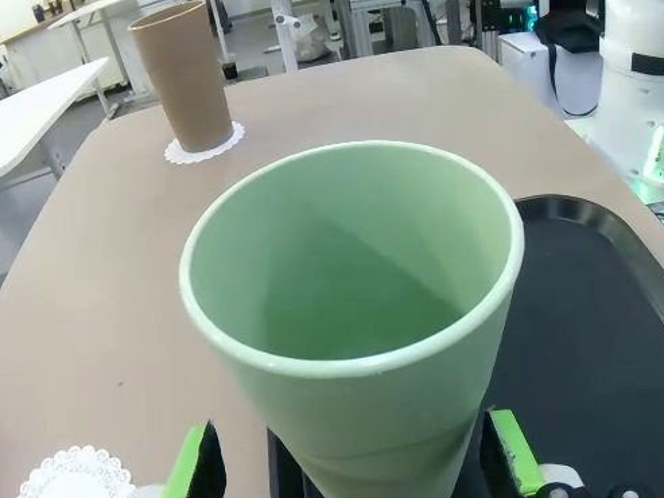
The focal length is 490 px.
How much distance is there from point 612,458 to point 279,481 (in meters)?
0.170

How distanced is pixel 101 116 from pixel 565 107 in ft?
10.294

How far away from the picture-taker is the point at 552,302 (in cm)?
28.8

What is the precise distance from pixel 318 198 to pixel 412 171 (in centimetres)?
3.2

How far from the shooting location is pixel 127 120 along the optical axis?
0.666 metres

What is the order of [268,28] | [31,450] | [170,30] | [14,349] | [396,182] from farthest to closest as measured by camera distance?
1. [268,28]
2. [170,30]
3. [14,349]
4. [31,450]
5. [396,182]

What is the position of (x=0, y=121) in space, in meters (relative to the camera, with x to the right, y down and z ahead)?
(-0.790, -0.310, 0.948)

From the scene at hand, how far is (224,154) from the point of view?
515 mm

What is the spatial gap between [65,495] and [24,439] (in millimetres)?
64

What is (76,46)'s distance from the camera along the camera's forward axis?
320.0 cm

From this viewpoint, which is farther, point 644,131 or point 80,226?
point 644,131

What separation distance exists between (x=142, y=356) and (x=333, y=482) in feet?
0.700

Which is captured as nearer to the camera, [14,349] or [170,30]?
[14,349]

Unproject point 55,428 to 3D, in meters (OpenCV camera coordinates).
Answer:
(-0.186, 0.119, 0.275)

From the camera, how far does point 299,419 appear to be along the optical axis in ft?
0.354

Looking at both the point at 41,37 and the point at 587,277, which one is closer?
the point at 587,277

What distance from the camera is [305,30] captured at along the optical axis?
2031 millimetres

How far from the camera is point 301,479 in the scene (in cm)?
22.8

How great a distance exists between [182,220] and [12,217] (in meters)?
2.747

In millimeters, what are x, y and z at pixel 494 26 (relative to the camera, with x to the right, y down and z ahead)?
(690, -950, 1846)

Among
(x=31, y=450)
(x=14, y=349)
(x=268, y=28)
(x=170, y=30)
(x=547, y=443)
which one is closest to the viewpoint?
(x=547, y=443)

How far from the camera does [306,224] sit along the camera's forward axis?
16.3 cm

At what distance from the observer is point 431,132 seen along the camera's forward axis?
0.478 meters
